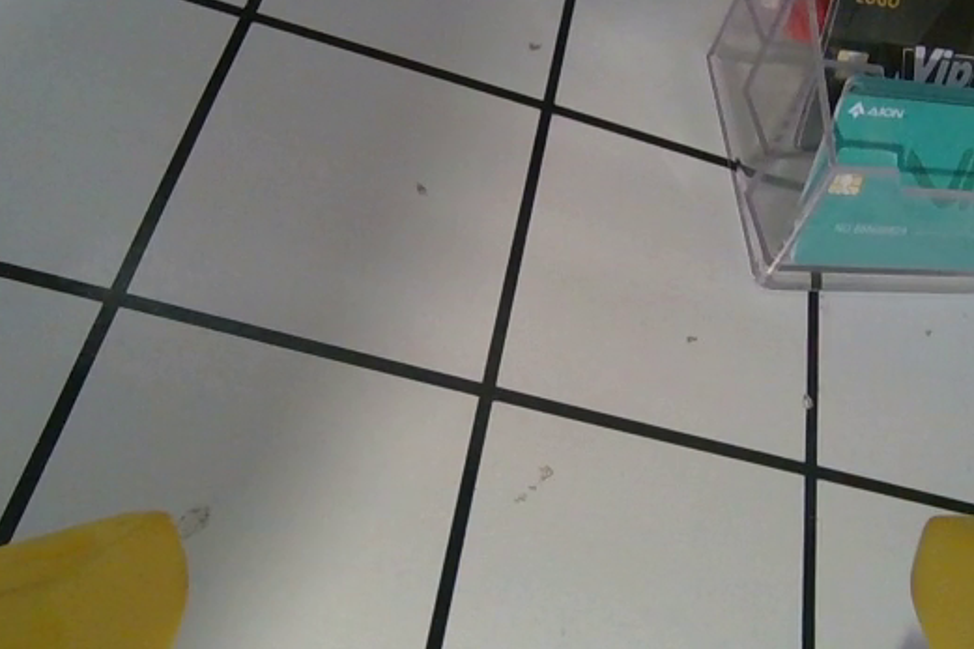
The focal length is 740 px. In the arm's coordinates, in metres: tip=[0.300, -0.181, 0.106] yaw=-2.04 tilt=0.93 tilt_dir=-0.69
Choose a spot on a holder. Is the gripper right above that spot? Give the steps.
Holder: at (767, 58)
Spot straight below the gripper: (429, 585)
Offset right in the picture ≈ 0.094 m
Offset up in the picture ≈ 0.159 m
Picture right, in the arm's axes = (cos(yaw), sin(yaw)) = (cos(-2.04), sin(-2.04)) = (-0.452, -0.892)
Picture up, in the arm's axes = (-sin(yaw), cos(yaw)) = (0.892, -0.452)
Move = offset right × picture right + offset up × picture up = 0.094 × (-0.452, -0.892) + 0.159 × (0.892, -0.452) = (0.099, -0.156) m
Goal = tip + move = (0.300, -0.181) + (0.099, -0.156) = (0.399, -0.337) m
Length of the move = √(0.099² + (-0.156)²) = 0.185 m
Lined up (within 0.02 m)? 0.185 ≥ 0.02, so no
